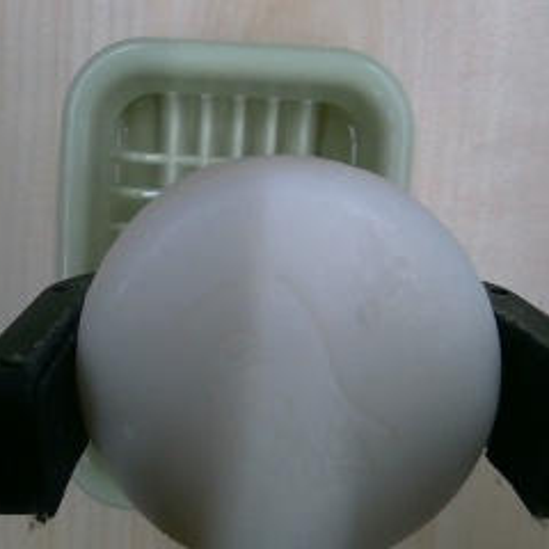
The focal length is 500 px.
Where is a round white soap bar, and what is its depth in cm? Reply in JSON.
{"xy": [287, 351], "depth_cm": 6.7}
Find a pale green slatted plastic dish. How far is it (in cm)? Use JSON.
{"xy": [179, 106], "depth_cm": 13.1}
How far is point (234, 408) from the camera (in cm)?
6.8
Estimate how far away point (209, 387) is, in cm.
6.8
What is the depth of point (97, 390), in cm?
7.4
